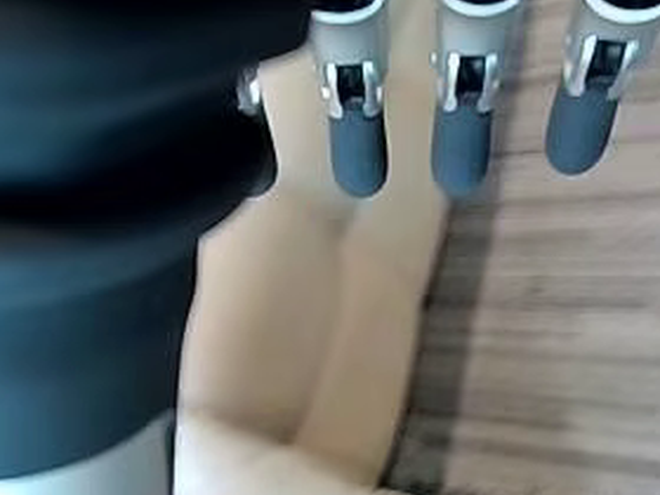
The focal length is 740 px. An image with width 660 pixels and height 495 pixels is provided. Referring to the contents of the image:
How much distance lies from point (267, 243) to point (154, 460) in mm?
512

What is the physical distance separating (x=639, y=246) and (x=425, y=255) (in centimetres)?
21.2

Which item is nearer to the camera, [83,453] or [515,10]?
[83,453]

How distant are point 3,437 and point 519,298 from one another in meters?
0.718

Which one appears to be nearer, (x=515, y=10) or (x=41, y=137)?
(x=41, y=137)

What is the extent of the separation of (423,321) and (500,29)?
0.647m

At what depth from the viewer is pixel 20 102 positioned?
45 millimetres

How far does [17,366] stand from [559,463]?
66.1 cm

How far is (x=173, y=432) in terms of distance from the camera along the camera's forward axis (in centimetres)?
6.5

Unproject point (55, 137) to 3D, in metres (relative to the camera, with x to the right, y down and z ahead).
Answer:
(-0.017, -0.007, 0.048)

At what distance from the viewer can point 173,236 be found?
57 millimetres

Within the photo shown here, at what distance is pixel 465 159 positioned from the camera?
7.32 inches

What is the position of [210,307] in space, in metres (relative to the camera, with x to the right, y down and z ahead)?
(-0.082, 0.042, 0.512)

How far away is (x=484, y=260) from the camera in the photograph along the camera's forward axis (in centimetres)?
77.5

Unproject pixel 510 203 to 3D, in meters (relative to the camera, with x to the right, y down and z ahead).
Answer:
(0.189, -0.044, 0.791)

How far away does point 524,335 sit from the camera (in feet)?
2.349

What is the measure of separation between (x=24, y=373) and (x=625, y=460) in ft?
2.146

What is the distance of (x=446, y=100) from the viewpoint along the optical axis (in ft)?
0.556

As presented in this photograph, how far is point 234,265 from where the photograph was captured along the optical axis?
53.6 centimetres

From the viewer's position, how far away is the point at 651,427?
62.3 centimetres
